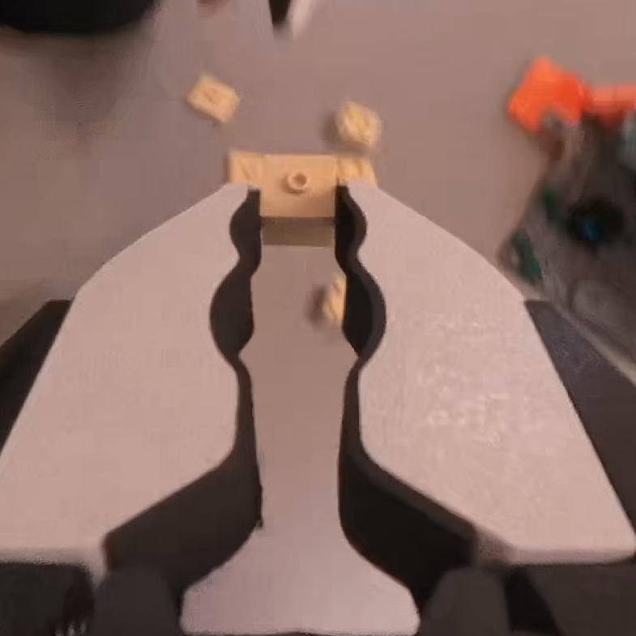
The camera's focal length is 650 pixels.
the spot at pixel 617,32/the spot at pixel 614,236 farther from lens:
The spot at pixel 617,32.
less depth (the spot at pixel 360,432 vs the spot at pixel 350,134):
The spot at pixel 360,432.
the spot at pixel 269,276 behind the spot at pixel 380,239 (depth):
4.9 inches.
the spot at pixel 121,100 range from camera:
9.4 inches.
